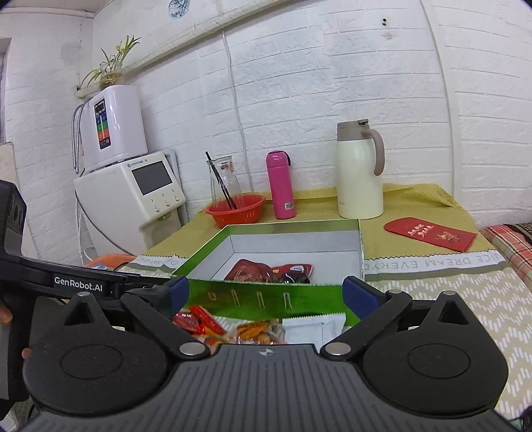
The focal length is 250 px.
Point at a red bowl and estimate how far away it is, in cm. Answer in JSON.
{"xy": [248, 213], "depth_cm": 69.9}
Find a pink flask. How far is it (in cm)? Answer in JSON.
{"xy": [278, 161], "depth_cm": 69.2}
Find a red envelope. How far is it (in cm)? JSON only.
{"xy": [420, 230], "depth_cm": 48.4}
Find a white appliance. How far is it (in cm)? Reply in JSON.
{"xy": [132, 198], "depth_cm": 72.2}
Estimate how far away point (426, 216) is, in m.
0.549
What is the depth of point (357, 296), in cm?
11.6
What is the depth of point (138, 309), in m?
0.072
